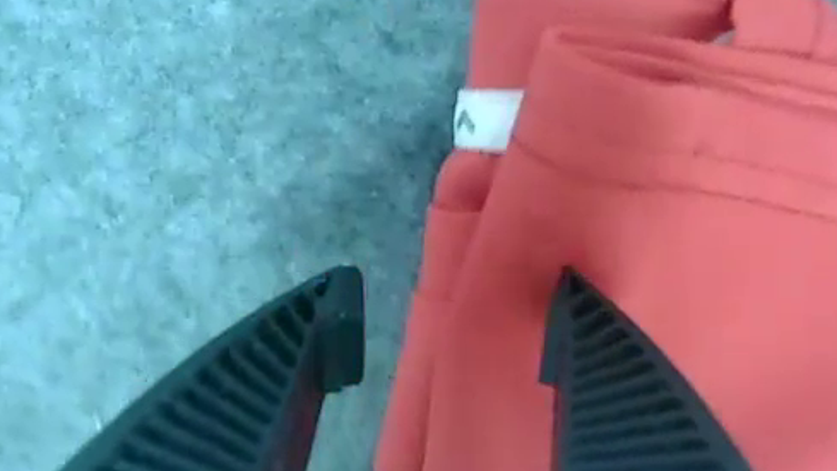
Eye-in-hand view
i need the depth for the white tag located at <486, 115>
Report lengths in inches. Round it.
~6 in
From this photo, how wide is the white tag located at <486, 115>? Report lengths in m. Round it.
~0.01 m
